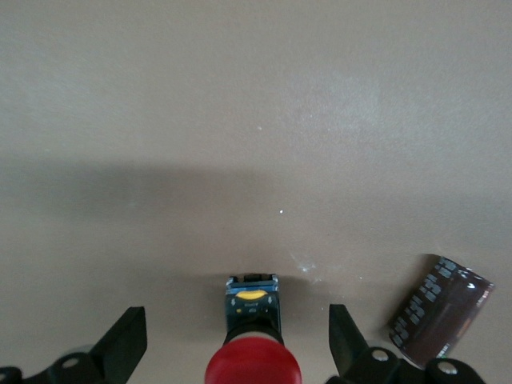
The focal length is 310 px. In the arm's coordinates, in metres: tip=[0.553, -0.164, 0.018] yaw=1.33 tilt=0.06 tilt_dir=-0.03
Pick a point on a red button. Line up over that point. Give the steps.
Red button: at (254, 364)
Spot straight below the gripper: (239, 312)
Offset right in the image: about 0.008 m
Offset up in the image: about 0.008 m, ignoring height (the point only appears below the landing spot because of the viewpoint)
Image right, in the arm's axes = (cos(yaw), sin(yaw)) = (cos(1.33), sin(1.33)) = (0.238, 0.971)
Image up, in the arm's axes = (-sin(yaw), cos(yaw)) = (-0.971, 0.238)
Move = offset right * image right + offset up * image up = 0.008 * (0.238, 0.971) + 0.008 * (-0.971, 0.238) = (-0.006, 0.010) m
New position = tip + move = (0.553, -0.164) + (-0.006, 0.010) = (0.547, -0.154) m
Length of the move = sqrt((-0.006)^2 + 0.010^2) = 0.012 m
Lined up before the move (within 0.02 m)? 0.012 < 0.02, so yes
